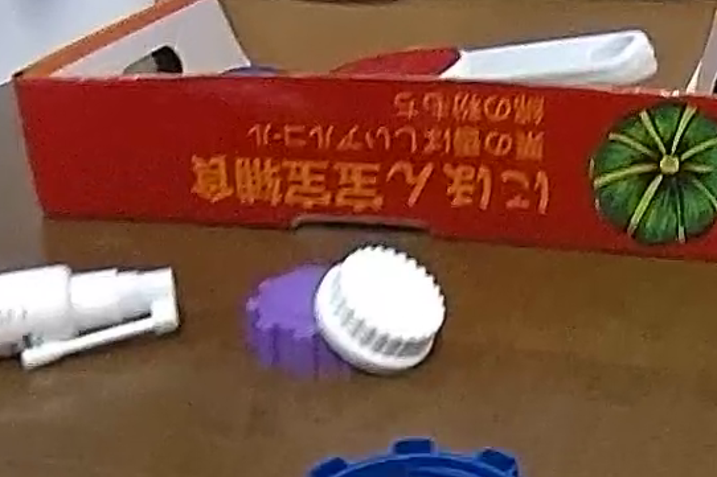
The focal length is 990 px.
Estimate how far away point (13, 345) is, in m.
0.323
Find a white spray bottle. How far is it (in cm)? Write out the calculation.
Pixel: (40, 315)
Endpoints: (34, 269), (48, 363)
Size in the image = √((48 - 34)² + (363 - 269)²) = 95 px
Physical size ≈ 3.3 cm
Depth = focal length × physical size / size in the image = 990 × 3.3 / 95 = 34.4 cm
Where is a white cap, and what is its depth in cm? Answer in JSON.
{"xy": [380, 311], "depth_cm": 30.7}
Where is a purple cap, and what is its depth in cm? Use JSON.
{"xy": [285, 321], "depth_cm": 31.7}
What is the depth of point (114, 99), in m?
0.404
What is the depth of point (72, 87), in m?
0.405
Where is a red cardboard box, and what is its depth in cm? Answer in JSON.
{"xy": [397, 176], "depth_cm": 39.6}
